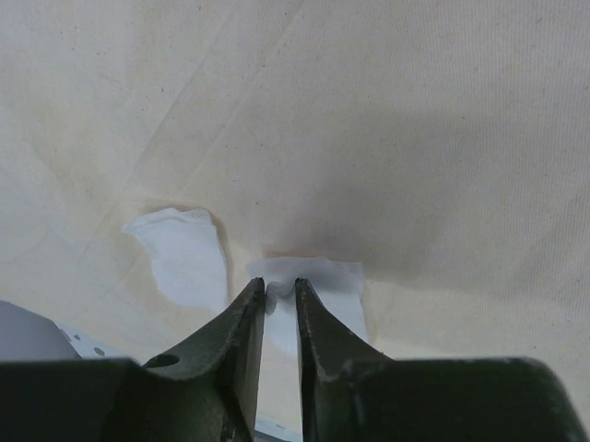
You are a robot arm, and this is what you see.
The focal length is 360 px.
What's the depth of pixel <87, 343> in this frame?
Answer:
33.0 cm.
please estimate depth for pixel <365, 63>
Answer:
10.2 cm.
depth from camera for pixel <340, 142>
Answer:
11.9 cm.
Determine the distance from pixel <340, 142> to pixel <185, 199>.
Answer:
7.9 cm.
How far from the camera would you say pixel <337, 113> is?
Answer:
11.4 cm.
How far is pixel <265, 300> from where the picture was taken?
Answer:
14.6 cm.
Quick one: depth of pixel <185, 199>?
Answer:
16.1 cm.
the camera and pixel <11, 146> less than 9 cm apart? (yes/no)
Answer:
No.
